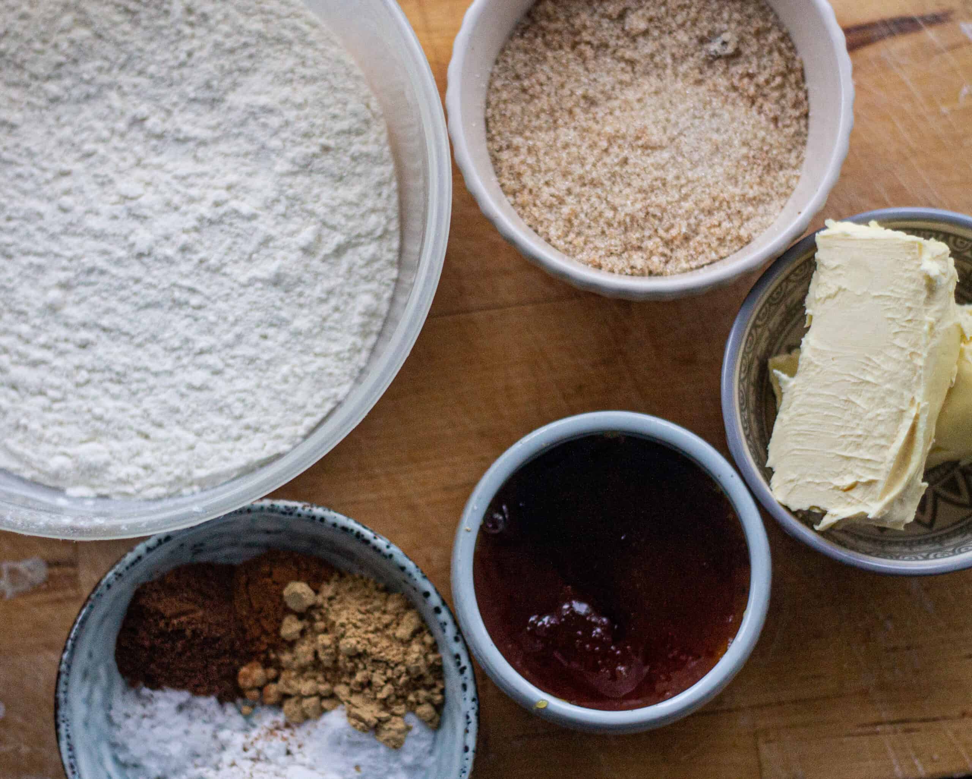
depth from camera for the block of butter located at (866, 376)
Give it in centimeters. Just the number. 34.3
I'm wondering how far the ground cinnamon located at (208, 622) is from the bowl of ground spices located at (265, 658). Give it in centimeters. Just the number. 2.1
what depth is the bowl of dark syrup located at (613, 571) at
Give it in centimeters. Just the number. 35.9
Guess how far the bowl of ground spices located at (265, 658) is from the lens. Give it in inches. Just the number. 14.9
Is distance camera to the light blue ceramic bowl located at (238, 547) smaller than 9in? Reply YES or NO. NO
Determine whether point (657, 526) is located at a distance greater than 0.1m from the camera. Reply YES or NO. YES
